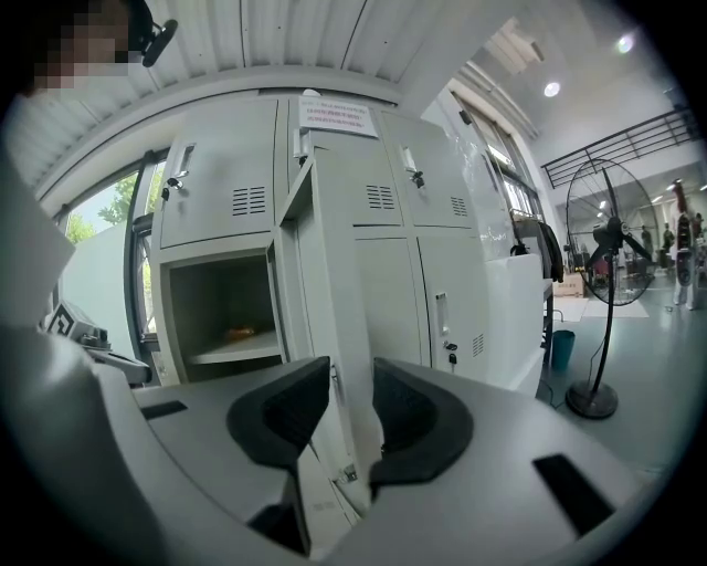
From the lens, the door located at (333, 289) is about 99 mm away.
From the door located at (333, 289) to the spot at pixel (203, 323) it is 550 mm.
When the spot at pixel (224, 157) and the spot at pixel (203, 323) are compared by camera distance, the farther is the spot at pixel (203, 323).
